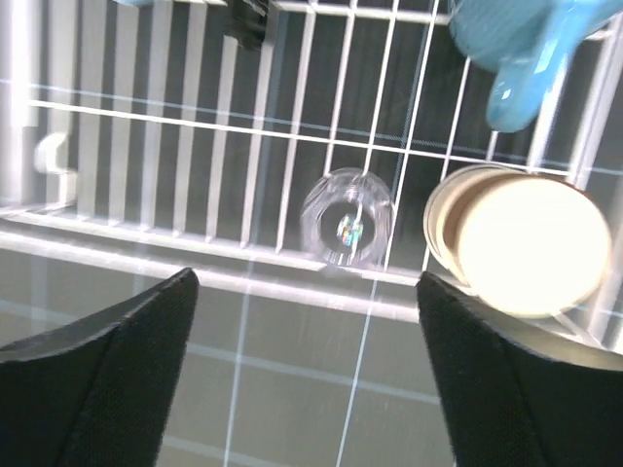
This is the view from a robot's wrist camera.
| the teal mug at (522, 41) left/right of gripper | Right. |
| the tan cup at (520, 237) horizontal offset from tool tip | 10.0cm to the right. |
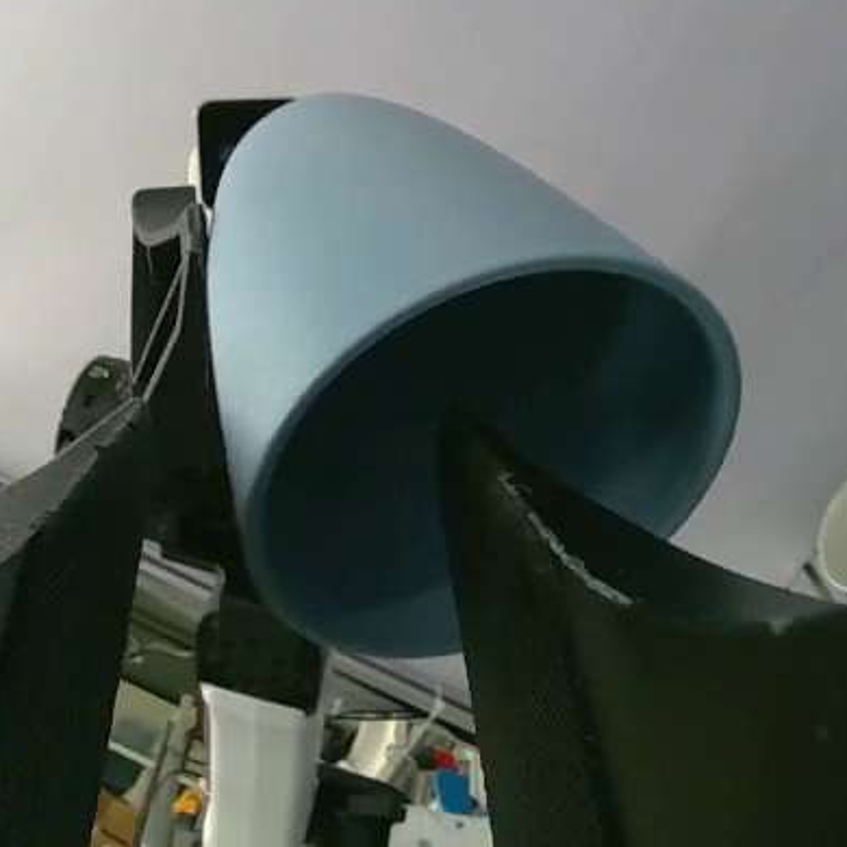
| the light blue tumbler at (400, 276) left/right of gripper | Right. |
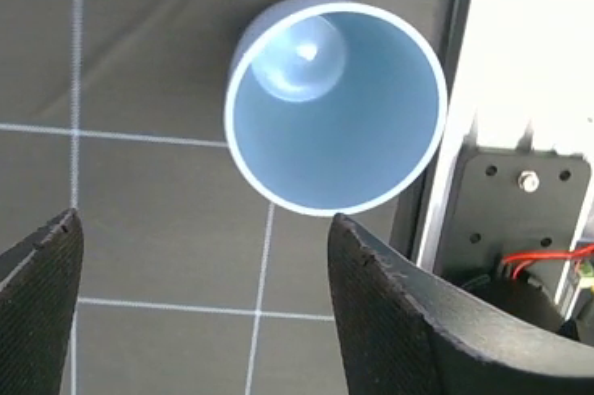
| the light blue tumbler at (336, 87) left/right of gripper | Right. |
